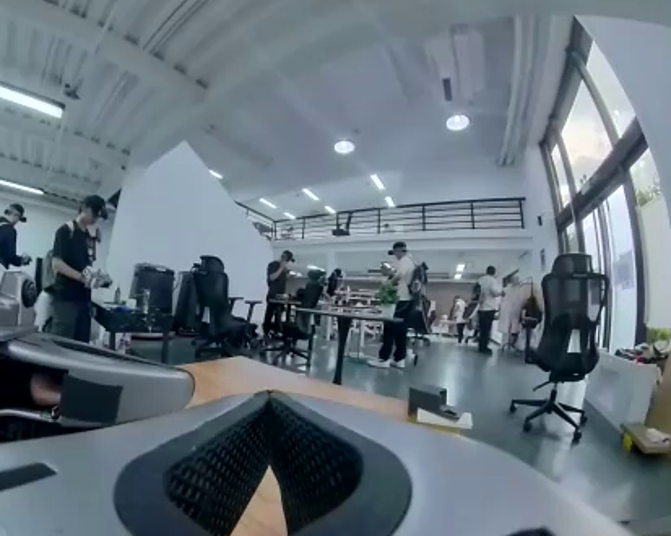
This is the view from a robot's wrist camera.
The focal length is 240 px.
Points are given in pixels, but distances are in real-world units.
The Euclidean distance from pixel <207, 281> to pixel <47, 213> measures 4.5 meters.
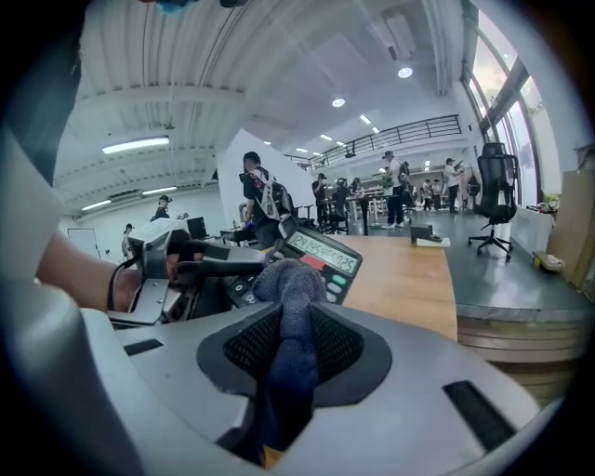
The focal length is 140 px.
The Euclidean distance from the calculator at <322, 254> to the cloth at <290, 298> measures 0.1 meters.
